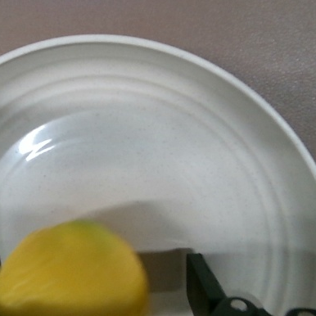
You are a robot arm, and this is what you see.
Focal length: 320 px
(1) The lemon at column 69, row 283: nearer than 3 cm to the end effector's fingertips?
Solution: no
